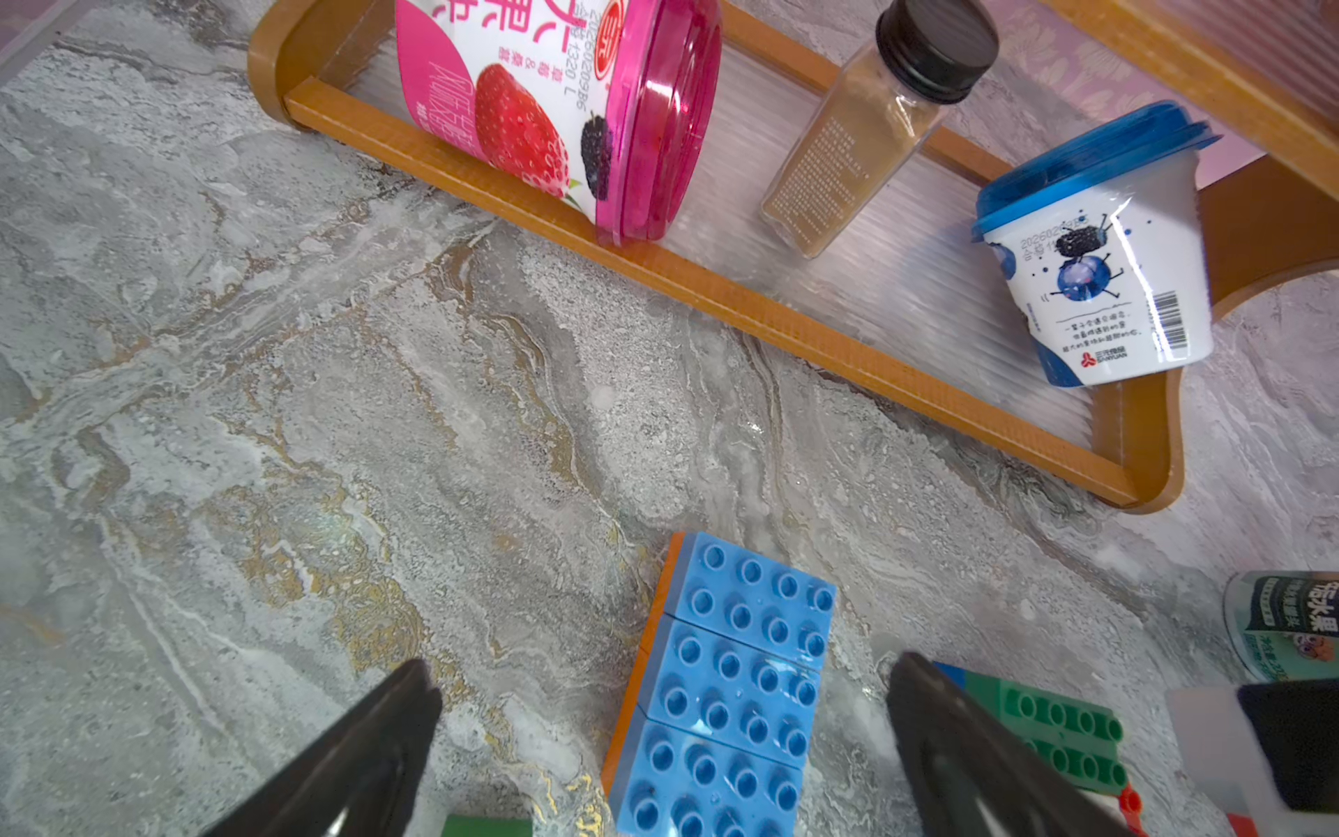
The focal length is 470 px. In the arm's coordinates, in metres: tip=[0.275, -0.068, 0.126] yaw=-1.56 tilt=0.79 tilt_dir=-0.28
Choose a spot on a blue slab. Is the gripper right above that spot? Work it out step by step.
Blue slab: pixel (754, 601)
Where the gripper would land: (589, 612)
Offset right in the picture: about 0.059 m
Offset up in the picture: about 0.005 m
Picture right, in the arm's axes = (cos(yaw), sin(yaw)) = (cos(-1.56), sin(-1.56)) = (0.011, -1.000)
Picture up, in the arm's axes = (-sin(yaw), cos(yaw)) = (1.000, 0.011)
Move = offset right * picture right + offset up * picture up = 0.059 * (0.011, -1.000) + 0.005 * (1.000, 0.011) = (0.006, -0.059) m
New position = tip + move = (0.275, -0.068) + (0.006, -0.059) = (0.281, -0.127) m
Length of the move = sqrt(0.006^2 + (-0.059)^2) = 0.059 m
Lined up (within 0.02 m)? 0.059 >= 0.02, so no
